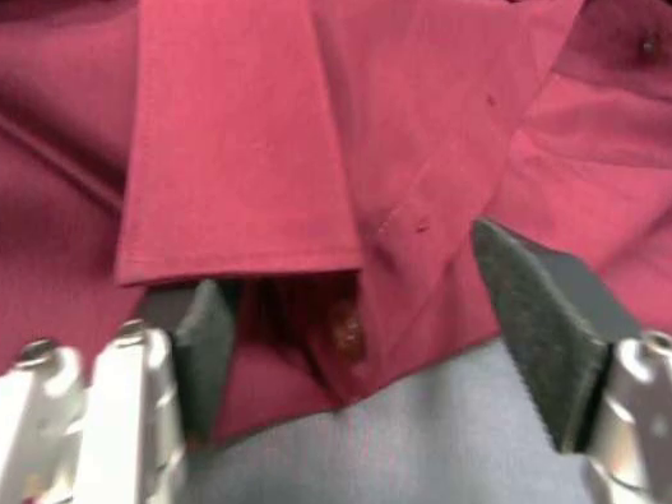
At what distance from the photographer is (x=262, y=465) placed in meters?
0.131

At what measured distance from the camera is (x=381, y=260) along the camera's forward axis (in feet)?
0.493

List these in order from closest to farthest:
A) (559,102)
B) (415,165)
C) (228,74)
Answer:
(228,74) → (415,165) → (559,102)

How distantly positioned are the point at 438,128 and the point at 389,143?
24 millimetres

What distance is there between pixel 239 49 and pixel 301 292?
0.206 feet

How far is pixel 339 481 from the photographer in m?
0.136

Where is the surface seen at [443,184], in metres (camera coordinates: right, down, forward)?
(0.042, -0.020, 0.163)

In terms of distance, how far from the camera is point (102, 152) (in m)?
0.122

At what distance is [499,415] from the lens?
0.161m

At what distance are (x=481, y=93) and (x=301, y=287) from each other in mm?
109

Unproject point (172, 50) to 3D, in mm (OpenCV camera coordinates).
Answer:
(-50, -46, 125)

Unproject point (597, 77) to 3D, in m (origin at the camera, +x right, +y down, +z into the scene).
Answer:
(0.149, -0.075, 0.237)

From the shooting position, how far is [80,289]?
124 mm

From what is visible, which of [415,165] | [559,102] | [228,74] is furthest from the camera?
[559,102]

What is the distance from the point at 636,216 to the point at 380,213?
12.0cm

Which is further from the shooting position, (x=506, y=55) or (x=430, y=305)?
(x=506, y=55)

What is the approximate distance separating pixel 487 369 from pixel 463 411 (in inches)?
0.73

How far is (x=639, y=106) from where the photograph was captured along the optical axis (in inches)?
9.03

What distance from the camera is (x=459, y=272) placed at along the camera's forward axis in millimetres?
160

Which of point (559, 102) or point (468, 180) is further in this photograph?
point (559, 102)

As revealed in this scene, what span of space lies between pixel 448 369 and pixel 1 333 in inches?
5.84

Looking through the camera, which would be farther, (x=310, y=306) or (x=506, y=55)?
(x=506, y=55)

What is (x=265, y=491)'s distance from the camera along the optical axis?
129 mm
